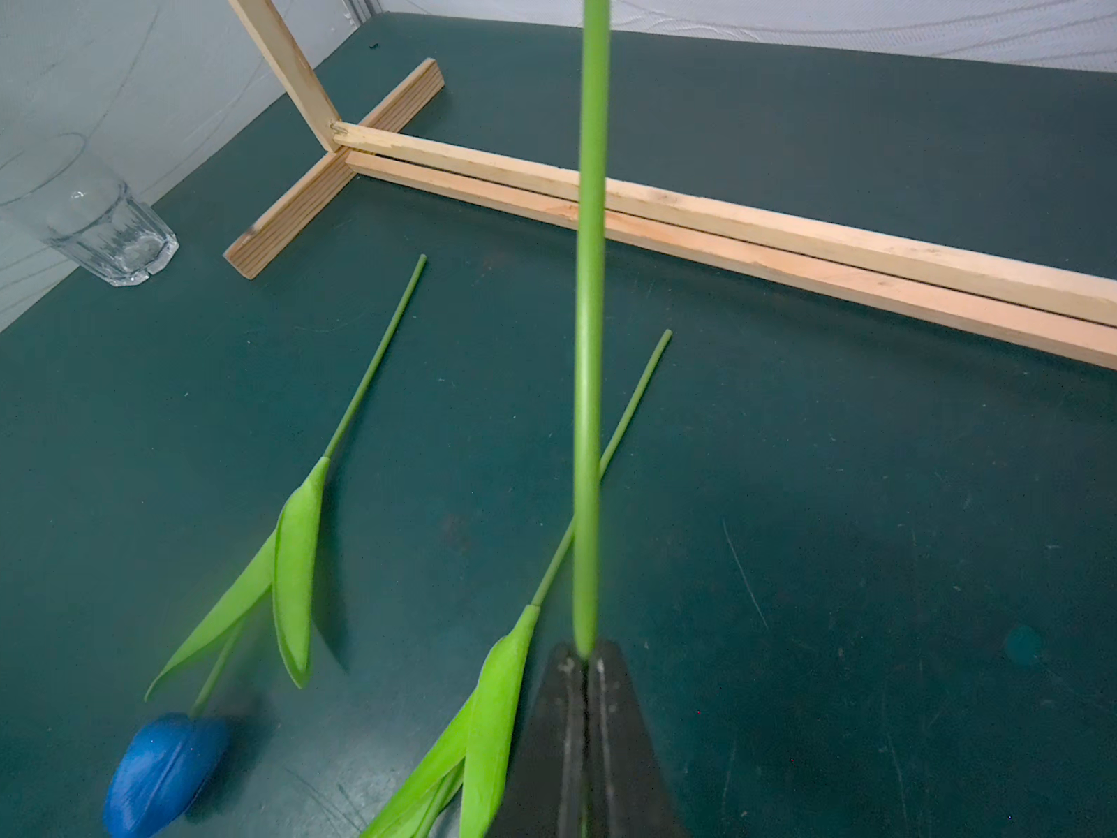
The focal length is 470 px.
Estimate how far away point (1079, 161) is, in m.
0.305
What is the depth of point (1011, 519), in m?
0.210
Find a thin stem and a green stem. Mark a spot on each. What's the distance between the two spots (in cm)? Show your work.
Thin stem: pixel (231, 638), depth ~ 24.2 cm
Green stem: pixel (408, 292), depth ~ 34.9 cm
Offset in the image plane ~ 19.9 cm
Depth offset = 34.9 - 24.2 = 10.7 cm
Straight-line distance = sqrt(offset in the image plane**2 + depth offset**2) = sqrt(19.9**2 + 10.7**2) = 22.6 cm
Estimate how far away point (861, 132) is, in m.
0.355
